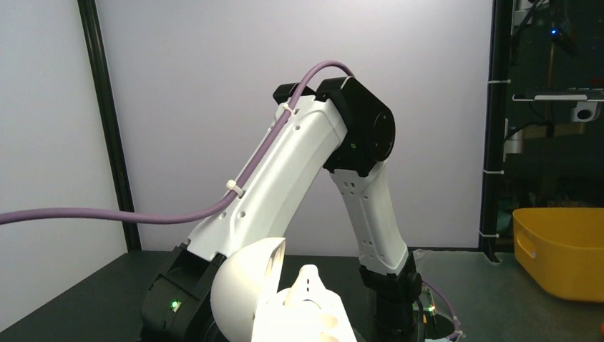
distance camera the surface at (99, 123)
A. 600 mm
B. 875 mm
Answer:
B
how far is it the surface at (99, 123) to the surface at (177, 315)
A. 858 mm
B. 436 mm
C. 222 mm
D. 1687 mm
Answer:
A
I want to know how far the surface at (387, 93) is from the surface at (337, 205).
A. 314 mm
B. 119 mm
C. 193 mm
D. 510 mm
Answer:
A
Need to know the nearer one: the surface at (177, 315) or the surface at (387, 93).
A. the surface at (387, 93)
B. the surface at (177, 315)
Answer:
B
I want to know how far the surface at (337, 205) is from the camera.
A. 834 mm
B. 525 mm
Answer:
A
Is the separation between the surface at (315, 141) and the camera under 400 mm?
A. No
B. Yes
Answer:
B
i need the depth for the surface at (124, 139)
A. 1568 mm
B. 918 mm
C. 537 mm
D. 2679 mm
Answer:
B
